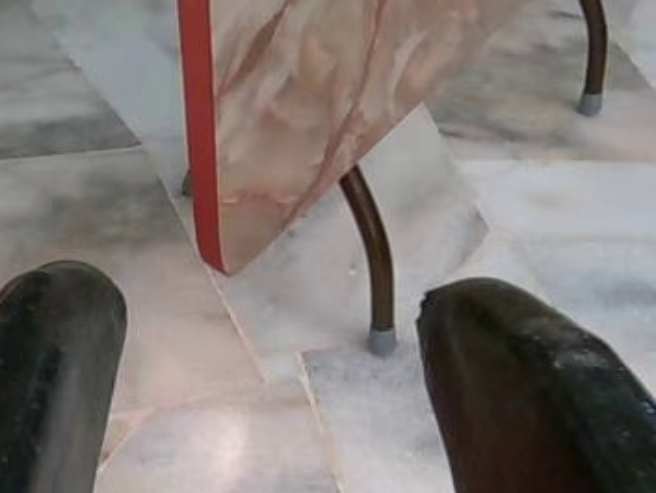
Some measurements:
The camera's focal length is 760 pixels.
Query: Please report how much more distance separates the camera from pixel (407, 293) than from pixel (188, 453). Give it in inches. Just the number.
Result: 5.8
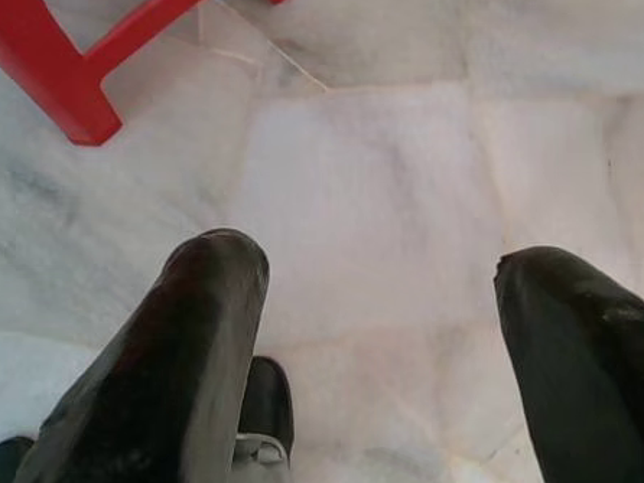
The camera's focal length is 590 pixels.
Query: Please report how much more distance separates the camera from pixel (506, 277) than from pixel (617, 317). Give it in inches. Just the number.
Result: 1.1
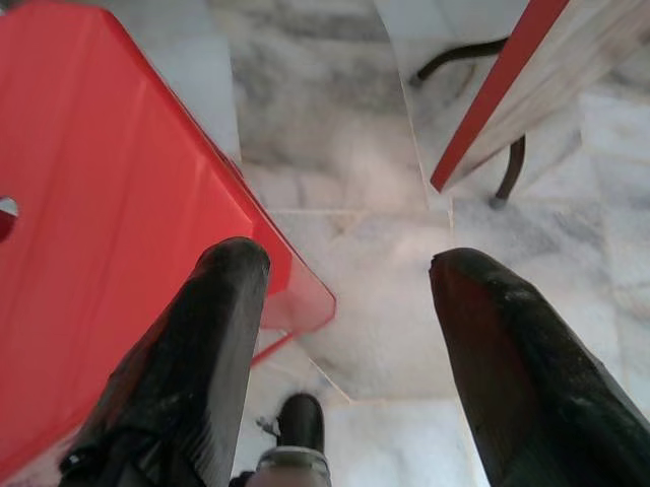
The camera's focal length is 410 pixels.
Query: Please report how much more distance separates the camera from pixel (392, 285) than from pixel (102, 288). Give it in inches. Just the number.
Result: 17.5
